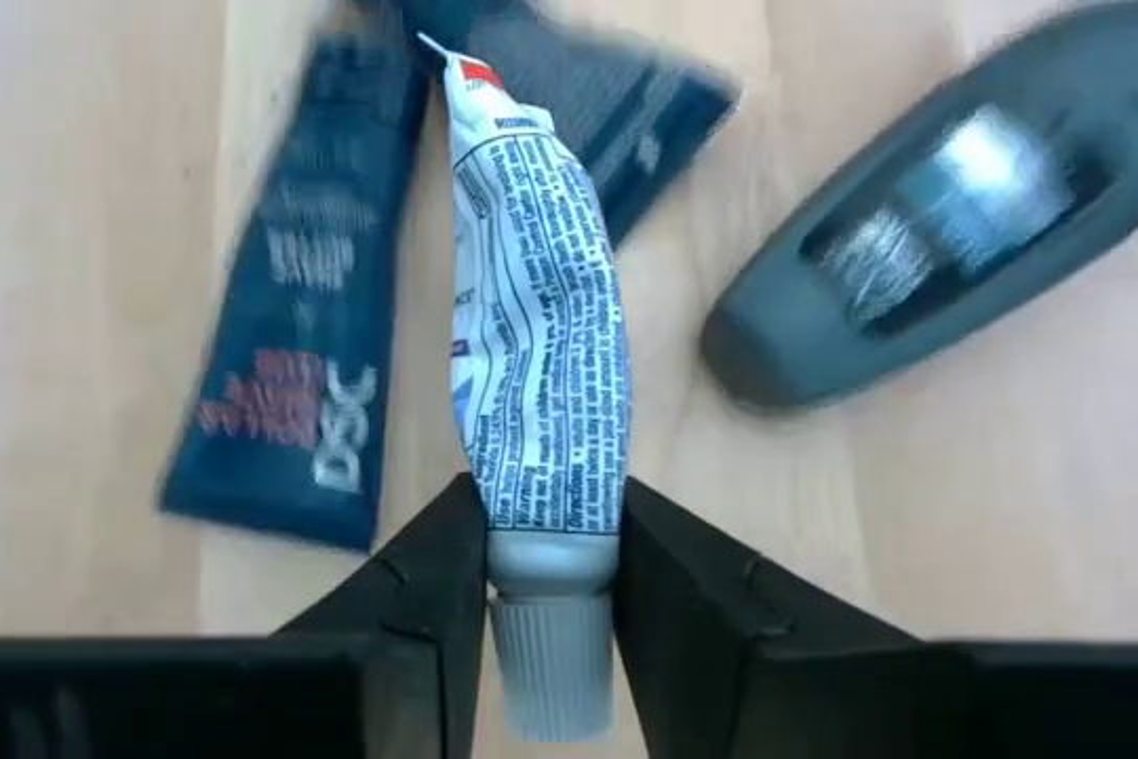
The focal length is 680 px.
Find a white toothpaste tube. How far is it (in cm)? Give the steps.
Position in the image: (538, 340)
Opposite edges: (451, 392), (628, 377)
Span in pixels = √((628 − 451)² + (392 − 377)²) = 178 px
True span ≈ 2.6 cm
Depth = focal length × true span ÷ span in pixels = 680 × 2.6 ÷ 178 = 9.9 cm
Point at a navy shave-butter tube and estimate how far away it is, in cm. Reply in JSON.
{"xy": [275, 464], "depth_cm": 13.2}
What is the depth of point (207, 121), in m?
0.165
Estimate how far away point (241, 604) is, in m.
0.139
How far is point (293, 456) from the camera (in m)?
0.132
